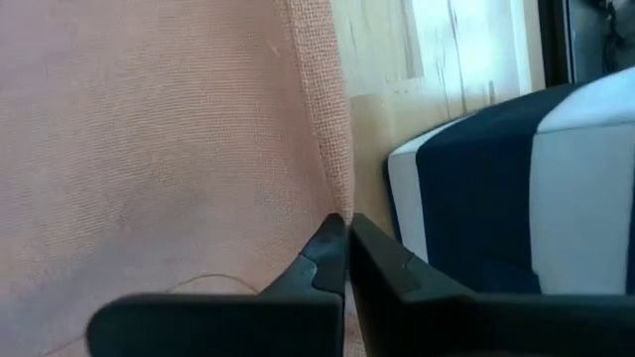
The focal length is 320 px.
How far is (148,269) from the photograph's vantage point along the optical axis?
0.448ft

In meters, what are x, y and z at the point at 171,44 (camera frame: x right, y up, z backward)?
(-0.063, 0.058, -0.137)

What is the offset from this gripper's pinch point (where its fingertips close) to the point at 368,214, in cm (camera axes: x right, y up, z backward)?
(2.2, -0.5, -9.7)

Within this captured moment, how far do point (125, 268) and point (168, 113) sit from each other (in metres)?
0.067

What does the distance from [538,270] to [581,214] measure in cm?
3.1

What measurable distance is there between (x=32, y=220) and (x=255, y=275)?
0.302ft

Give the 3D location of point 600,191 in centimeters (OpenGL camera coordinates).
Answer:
(9.7, -0.5, -10.9)

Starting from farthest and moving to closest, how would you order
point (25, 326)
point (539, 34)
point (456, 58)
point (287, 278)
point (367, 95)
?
point (539, 34) > point (456, 58) > point (367, 95) > point (25, 326) > point (287, 278)

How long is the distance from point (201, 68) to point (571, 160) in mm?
153

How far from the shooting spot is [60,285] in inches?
4.74

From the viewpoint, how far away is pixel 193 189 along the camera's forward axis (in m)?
0.145

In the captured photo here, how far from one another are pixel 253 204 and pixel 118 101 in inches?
2.86

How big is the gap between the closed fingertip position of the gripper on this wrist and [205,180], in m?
0.075

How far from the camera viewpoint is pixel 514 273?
14.3cm

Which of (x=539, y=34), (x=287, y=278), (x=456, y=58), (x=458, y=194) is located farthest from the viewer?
(x=539, y=34)

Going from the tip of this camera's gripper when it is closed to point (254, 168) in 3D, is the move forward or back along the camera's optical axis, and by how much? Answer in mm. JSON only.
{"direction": "forward", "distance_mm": 50}

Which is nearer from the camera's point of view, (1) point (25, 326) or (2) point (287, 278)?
(2) point (287, 278)

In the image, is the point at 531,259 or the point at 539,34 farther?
the point at 539,34

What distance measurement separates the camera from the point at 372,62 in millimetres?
203

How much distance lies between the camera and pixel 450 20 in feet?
0.796

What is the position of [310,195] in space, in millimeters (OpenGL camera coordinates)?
(-4, -9, -171)

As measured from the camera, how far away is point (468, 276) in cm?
16.6

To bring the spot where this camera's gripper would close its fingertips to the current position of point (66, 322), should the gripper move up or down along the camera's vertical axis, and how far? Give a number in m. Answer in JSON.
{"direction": "down", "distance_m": 0.037}

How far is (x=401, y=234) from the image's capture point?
21.2cm

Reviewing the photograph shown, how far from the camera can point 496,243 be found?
14.8 centimetres

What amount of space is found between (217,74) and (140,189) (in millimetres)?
62
